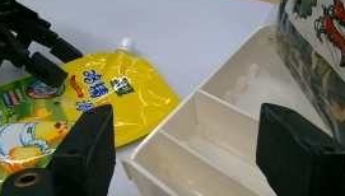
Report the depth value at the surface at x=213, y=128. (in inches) That's 9 in.
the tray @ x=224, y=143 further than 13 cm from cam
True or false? True.
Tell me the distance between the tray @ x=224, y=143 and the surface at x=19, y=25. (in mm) ~270 mm
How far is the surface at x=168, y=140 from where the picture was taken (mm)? Estimated at 195 mm.
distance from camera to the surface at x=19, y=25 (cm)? The surface at x=19, y=25 sits about 32 cm away.
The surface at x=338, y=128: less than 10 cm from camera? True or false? False.
